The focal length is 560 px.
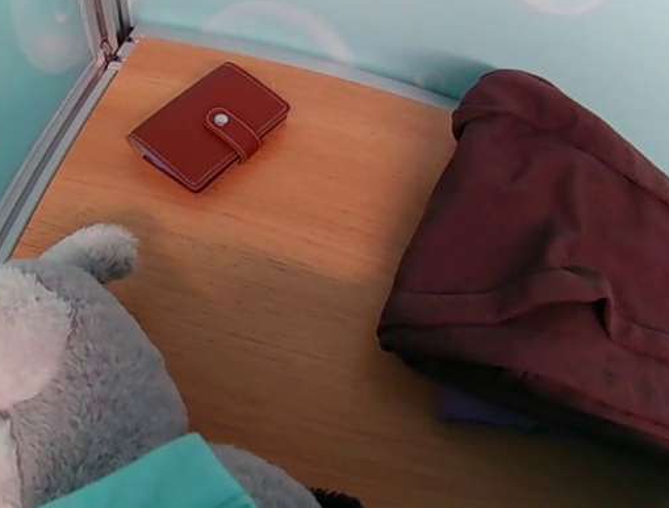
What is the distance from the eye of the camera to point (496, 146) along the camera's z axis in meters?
0.357

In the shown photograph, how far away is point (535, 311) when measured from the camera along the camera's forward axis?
1.035ft

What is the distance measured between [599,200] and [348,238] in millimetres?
187

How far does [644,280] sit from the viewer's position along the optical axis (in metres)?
0.346

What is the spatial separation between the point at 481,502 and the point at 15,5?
0.493m

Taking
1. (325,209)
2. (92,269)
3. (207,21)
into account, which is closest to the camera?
(92,269)

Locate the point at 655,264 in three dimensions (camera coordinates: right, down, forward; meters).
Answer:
(0.237, 0.003, 0.348)

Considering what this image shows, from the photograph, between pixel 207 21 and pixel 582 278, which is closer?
pixel 582 278

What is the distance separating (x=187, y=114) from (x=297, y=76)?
11.4 centimetres

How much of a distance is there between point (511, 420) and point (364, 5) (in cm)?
35.2

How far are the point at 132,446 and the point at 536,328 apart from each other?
0.756 feet

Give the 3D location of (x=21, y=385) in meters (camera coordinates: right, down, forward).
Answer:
(-0.130, 0.055, 0.201)

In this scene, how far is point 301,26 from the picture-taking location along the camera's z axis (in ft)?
1.579

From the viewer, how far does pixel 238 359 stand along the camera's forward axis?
33.2 cm

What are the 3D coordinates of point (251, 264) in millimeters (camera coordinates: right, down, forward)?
(-55, 7, 365)

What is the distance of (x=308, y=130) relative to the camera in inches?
16.93

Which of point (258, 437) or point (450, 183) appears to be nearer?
point (258, 437)

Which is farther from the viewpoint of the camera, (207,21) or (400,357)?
(207,21)

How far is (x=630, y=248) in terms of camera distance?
1.160 feet

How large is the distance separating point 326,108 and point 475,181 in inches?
6.06

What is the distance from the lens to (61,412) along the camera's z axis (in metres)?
0.204

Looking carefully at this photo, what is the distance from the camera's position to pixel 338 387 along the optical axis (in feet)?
1.094

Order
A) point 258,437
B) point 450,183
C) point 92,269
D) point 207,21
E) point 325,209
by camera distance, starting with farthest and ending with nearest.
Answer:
1. point 207,21
2. point 325,209
3. point 450,183
4. point 258,437
5. point 92,269
